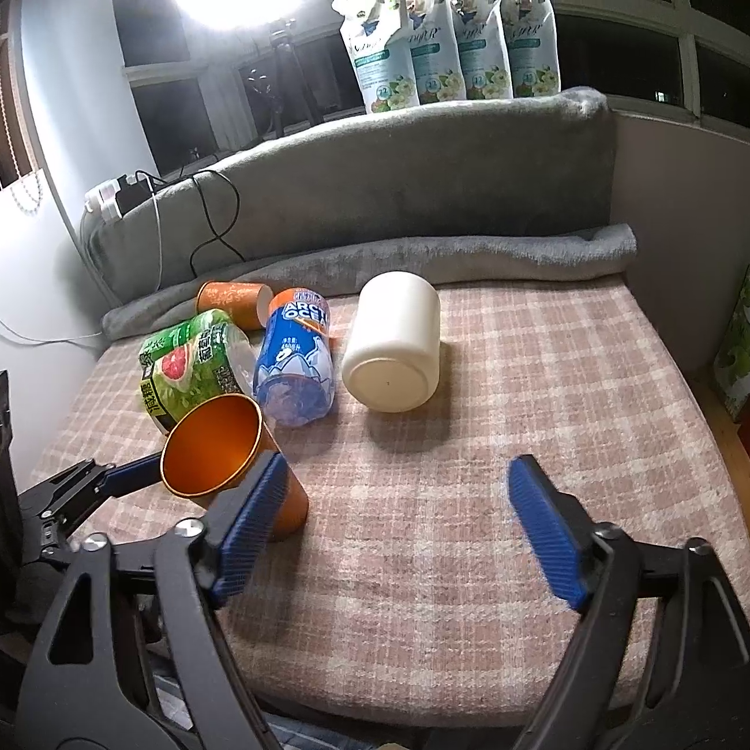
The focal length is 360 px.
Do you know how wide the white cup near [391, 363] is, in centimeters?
6.4 cm
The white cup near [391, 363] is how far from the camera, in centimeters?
22.9 cm
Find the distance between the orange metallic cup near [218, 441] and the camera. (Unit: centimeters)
20.3 cm
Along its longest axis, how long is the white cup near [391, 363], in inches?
4.3 in
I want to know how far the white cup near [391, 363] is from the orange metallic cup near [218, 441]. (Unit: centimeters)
12.4 cm
